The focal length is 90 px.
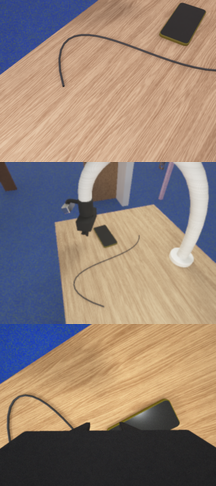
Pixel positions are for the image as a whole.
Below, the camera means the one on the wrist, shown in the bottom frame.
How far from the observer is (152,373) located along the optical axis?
174 millimetres

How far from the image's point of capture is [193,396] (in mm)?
189

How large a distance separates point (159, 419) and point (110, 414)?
104 mm

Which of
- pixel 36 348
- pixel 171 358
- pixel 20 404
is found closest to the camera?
pixel 171 358

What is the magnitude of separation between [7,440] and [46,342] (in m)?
0.86

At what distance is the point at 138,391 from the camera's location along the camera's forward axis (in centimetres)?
18.5

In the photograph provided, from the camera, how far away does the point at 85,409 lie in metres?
0.20

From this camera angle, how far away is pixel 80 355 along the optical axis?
0.16 meters

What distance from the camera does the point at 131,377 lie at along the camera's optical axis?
175mm

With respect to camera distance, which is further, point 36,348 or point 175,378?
point 36,348

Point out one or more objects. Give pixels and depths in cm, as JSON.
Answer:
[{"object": "phone", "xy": [153, 418], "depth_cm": 19.5}]

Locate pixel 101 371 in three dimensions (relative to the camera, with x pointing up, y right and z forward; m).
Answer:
(0.066, -0.013, 0.171)

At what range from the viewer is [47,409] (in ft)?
0.65

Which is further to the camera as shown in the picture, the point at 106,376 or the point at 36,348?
the point at 36,348

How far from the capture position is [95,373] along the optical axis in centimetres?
17.2

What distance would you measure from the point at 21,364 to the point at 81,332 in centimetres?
103.2

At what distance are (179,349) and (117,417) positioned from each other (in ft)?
0.56

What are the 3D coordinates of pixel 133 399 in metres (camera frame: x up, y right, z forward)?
(0.013, 0.052, 0.190)
